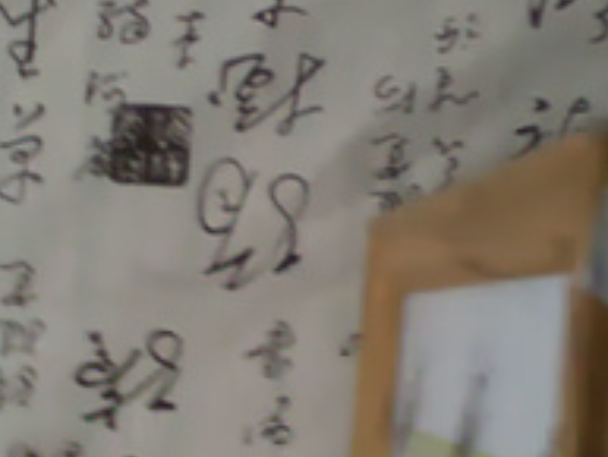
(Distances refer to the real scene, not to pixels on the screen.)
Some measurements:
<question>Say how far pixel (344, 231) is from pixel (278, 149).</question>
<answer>Best guess: 4.0 cm.</answer>
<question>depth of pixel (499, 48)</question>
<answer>54.6 cm, roughly.</answer>
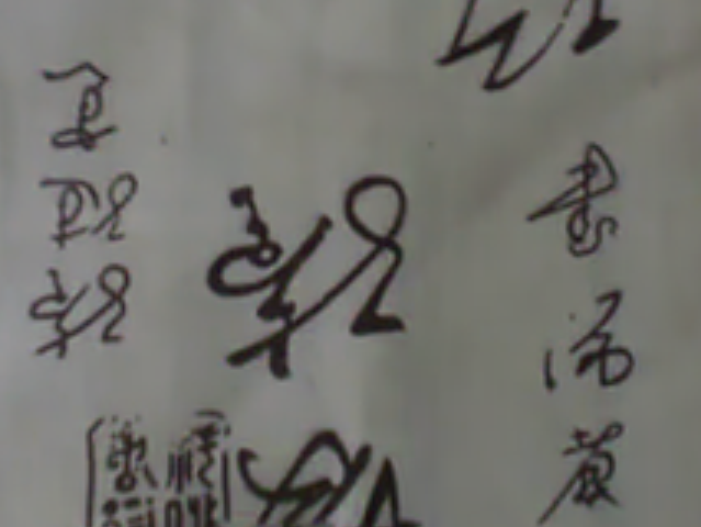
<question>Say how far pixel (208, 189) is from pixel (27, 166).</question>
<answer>Best guess: 3.6 cm.</answer>
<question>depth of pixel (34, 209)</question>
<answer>29.2 cm, roughly.</answer>
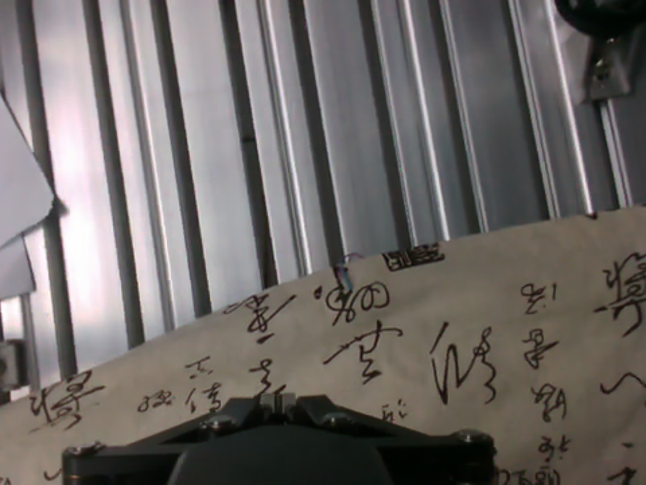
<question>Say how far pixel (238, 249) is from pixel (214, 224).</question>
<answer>Best guess: 2.0 cm.</answer>
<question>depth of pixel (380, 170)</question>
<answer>34.9 cm, roughly.</answer>
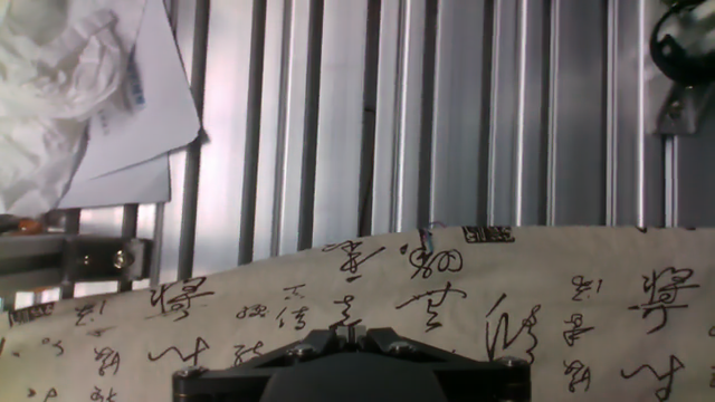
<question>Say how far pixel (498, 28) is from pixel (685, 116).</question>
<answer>Best guess: 13.5 cm.</answer>
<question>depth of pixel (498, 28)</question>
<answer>34.8 cm, roughly.</answer>
